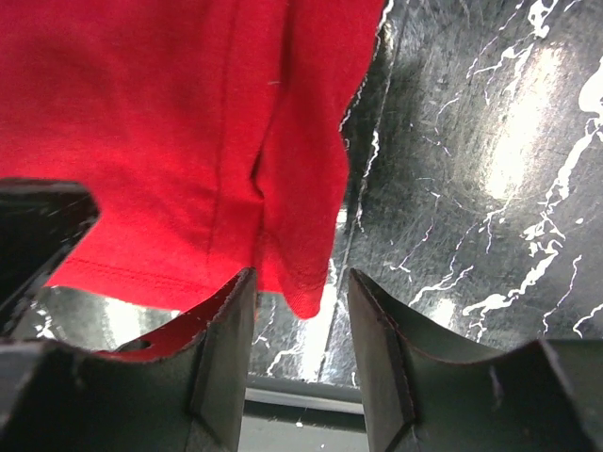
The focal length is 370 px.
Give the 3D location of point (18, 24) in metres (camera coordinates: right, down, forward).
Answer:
(-0.093, -0.067, 0.118)

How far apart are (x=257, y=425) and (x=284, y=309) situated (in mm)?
106

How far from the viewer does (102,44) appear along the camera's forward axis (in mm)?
120

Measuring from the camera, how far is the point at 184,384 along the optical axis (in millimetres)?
61

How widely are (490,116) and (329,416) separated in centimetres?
20.2

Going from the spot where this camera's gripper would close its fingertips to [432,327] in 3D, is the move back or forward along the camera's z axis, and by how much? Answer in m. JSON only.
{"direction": "back", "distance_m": 0.063}

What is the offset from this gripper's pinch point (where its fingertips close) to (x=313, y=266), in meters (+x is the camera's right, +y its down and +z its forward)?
(0.005, -0.004, 0.001)

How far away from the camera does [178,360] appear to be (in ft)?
0.201

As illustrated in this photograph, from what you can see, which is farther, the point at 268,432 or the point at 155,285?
the point at 268,432

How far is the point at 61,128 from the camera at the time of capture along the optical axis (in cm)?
13.4

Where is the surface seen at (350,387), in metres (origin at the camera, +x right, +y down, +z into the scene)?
(0.027, 0.094, 0.220)

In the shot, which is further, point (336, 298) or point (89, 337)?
point (89, 337)

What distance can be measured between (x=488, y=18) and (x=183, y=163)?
0.383 ft

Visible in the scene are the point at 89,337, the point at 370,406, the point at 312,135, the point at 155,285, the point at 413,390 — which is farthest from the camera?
the point at 89,337

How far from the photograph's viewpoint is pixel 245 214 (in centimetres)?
14.9

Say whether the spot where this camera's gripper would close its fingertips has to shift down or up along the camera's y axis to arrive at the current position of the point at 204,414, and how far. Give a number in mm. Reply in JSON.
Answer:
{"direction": "down", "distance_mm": 17}

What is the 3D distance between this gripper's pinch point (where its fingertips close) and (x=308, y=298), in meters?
0.014

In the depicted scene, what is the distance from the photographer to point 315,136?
0.128 meters

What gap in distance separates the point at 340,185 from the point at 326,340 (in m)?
0.099

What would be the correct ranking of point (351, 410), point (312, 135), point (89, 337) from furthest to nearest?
point (351, 410), point (89, 337), point (312, 135)

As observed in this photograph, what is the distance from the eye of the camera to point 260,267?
0.529ft

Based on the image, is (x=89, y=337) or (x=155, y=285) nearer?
(x=155, y=285)

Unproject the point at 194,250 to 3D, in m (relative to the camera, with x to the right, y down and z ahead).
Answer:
(-0.047, 0.009, 0.155)

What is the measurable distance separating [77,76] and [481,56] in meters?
0.139

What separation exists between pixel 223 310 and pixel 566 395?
3.23 inches

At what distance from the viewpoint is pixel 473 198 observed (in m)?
0.152

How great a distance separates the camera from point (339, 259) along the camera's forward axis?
172 mm
